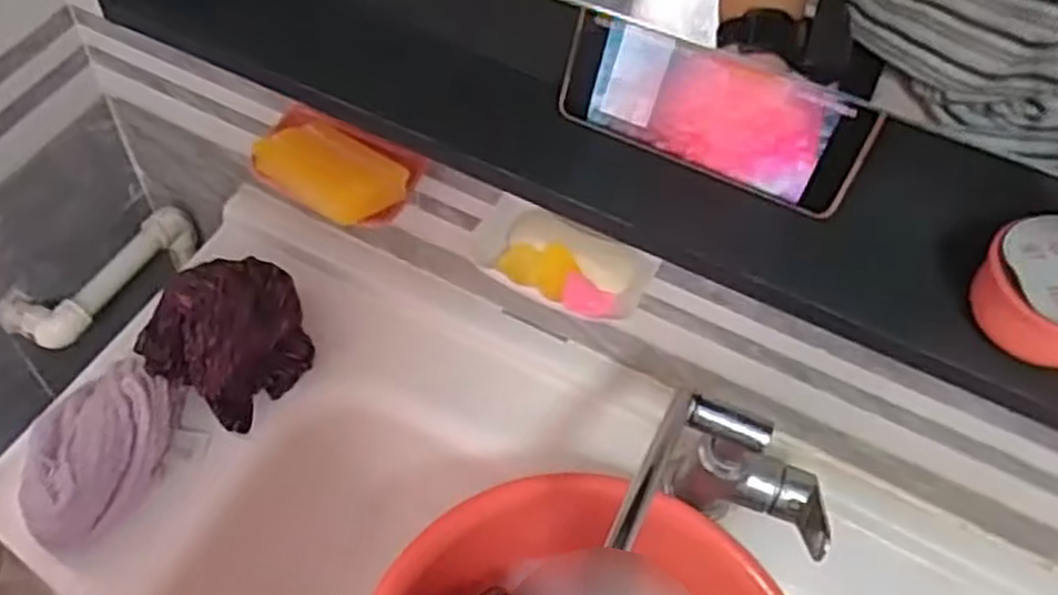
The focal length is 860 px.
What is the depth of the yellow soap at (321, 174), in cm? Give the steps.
Edge pixels: (263, 136), (398, 208)
True span across the view ≈ 12.0 cm
Span in pixels = √((398 - 263)² + (208 - 136)²) = 153 px
Distance = focal length × true span / span in pixels = 860 × 12.0 / 153 = 67.5 cm
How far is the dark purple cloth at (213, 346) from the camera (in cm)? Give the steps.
Edge pixels: (165, 287), (296, 384)
True span across the view ≈ 14.2 cm
Span in pixels = √((296 - 165)² + (384 - 287)²) = 163 px
Distance = focal length × true span / span in pixels = 860 × 14.2 / 163 = 74.9 cm
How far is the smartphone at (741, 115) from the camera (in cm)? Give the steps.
Edge pixels: (573, 53), (859, 169)
True span across the view ≈ 17.1 cm
Span in pixels = √((859 - 573)² + (169 - 53)²) = 309 px
Distance = focal length × true span / span in pixels = 860 × 17.1 / 309 = 47.6 cm
